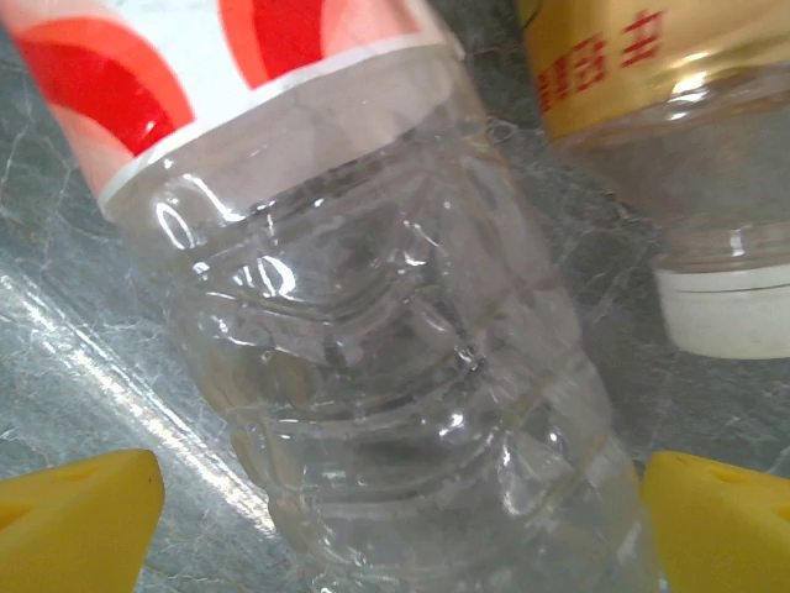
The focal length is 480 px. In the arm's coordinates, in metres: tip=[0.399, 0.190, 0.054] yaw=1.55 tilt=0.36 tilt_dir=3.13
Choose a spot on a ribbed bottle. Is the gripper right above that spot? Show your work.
Ribbed bottle: at (407, 371)
Where the gripper would land: (401, 438)
Error right in the picture: about 0.001 m
Error up in the picture: about 0.016 m
Picture right, in the arm's axes = (cos(yaw), sin(yaw)) = (cos(1.55), sin(1.55)) = (0.021, 1.000)
Picture up, in the arm's axes = (-sin(yaw), cos(yaw)) = (-1.000, 0.021)
Move = error right * picture right + error up * picture up = 0.001 * (0.021, 1.000) + 0.016 * (-1.000, 0.021) = (-0.016, 0.001) m
Target = tip + move = (0.399, 0.190) + (-0.016, 0.001) = (0.383, 0.191) m
Length of the move = sqrt((-0.016)^2 + 0.001^2) = 0.016 m
Lined up (within 0.02 m)? 0.016 < 0.02, so yes
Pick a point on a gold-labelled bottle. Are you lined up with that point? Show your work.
Gold-labelled bottle: at (691, 161)
Where the gripper would land: (401, 438)
Error right in the picture: about 0.045 m
Error up in the picture: about 0.057 m
Picture right, in the arm's axes = (cos(yaw), sin(yaw)) = (cos(1.55), sin(1.55)) = (0.021, 1.000)
Picture up, in the arm's axes = (-sin(yaw), cos(yaw)) = (-1.000, 0.021)
Move = error right * picture right + error up * picture up = 0.045 * (0.021, 1.000) + 0.057 * (-1.000, 0.021) = (-0.056, 0.046) m
Target = tip + move = (0.399, 0.190) + (-0.056, 0.046) = (0.343, 0.236) m
Length of the move = sqrt((-0.056)^2 + 0.046^2) = 0.072 m
Lined up (within 0.02 m)? 0.072 >= 0.02, so no
